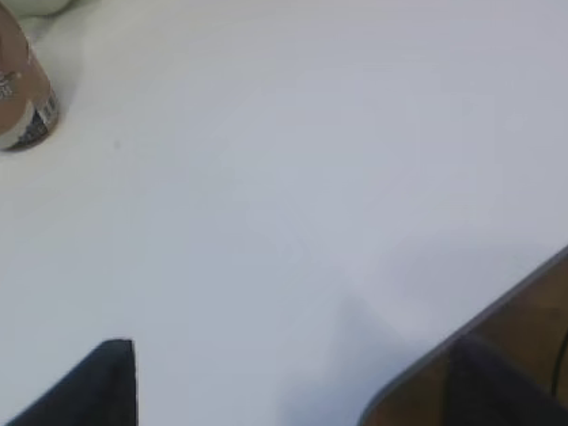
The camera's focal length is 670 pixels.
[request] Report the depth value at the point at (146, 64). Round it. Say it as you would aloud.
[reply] forty-nine centimetres
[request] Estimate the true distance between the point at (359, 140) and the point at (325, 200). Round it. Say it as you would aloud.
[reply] five centimetres
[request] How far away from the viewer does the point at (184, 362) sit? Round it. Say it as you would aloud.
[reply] thirty-six centimetres
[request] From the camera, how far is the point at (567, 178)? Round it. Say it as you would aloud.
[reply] forty centimetres
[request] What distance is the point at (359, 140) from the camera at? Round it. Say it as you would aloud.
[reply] forty-three centimetres
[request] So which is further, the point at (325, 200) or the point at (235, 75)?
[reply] the point at (235, 75)
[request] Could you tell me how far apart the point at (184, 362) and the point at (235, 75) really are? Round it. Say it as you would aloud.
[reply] twenty-one centimetres
